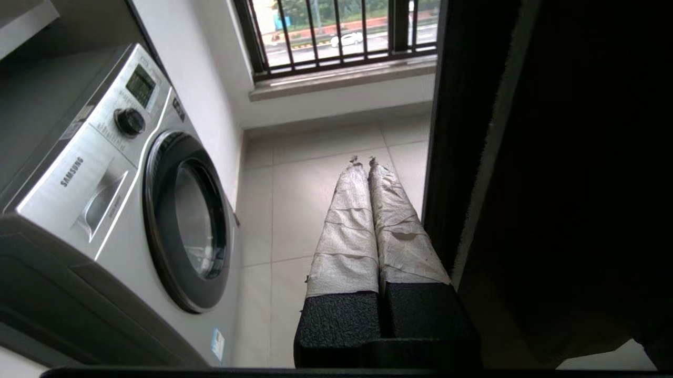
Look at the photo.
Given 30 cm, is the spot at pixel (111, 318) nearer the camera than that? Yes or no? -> No
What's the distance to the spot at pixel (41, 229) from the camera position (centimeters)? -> 48.3 cm
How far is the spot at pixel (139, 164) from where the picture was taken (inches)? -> 28.2 in
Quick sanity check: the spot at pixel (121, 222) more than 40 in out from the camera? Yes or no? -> No
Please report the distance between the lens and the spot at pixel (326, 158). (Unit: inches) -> 69.8 in
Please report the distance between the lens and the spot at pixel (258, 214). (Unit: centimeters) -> 158.4 cm
